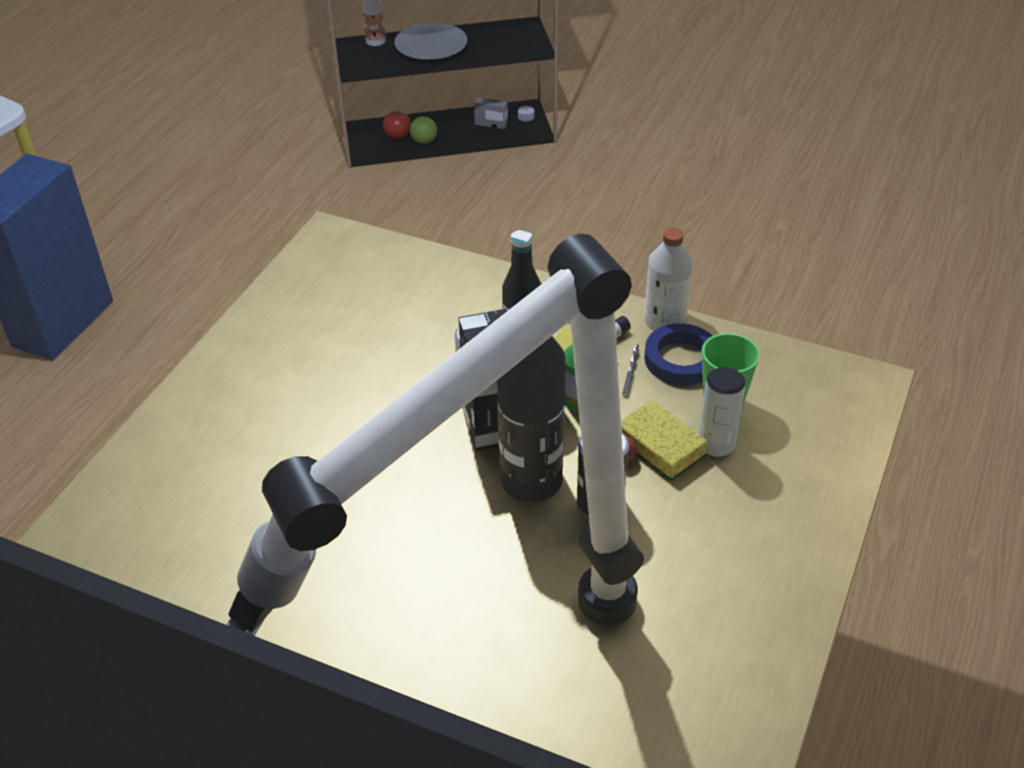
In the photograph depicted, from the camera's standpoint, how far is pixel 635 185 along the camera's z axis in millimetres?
3274

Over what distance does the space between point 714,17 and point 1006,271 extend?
1384mm

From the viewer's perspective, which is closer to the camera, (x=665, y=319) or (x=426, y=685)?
(x=426, y=685)

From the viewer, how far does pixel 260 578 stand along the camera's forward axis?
44.74 inches

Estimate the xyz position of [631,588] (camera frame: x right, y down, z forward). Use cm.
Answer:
(15.0, 25.7, 156.2)

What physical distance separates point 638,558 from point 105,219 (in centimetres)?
218.1

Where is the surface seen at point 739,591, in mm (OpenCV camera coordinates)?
(293, 267, 1599)

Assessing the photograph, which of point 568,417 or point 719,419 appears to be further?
point 568,417

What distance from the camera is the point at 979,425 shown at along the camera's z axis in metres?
2.637

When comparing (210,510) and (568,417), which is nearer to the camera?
(210,510)

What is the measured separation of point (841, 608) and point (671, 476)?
0.960ft

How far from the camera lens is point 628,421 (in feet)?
5.811

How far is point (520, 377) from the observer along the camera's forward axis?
154.8cm

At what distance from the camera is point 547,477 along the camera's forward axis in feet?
5.521

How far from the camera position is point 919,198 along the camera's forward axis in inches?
126.55

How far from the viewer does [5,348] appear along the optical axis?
9.371ft

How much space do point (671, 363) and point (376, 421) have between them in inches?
33.37
